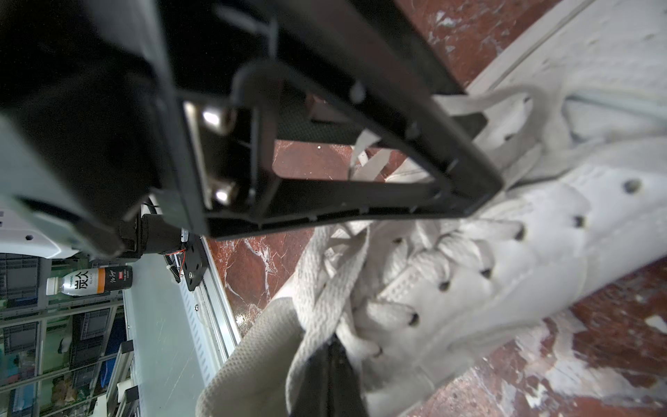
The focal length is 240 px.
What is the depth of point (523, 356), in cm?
12.4
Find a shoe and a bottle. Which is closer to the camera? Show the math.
Shoe: at (422, 293), depth ≈ 6.8 cm
Bottle: at (98, 280), depth ≈ 63.9 cm
Compare the depths: 6.8 < 63.9
Closer: shoe
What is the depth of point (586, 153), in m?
0.062
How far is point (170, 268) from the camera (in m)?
0.473
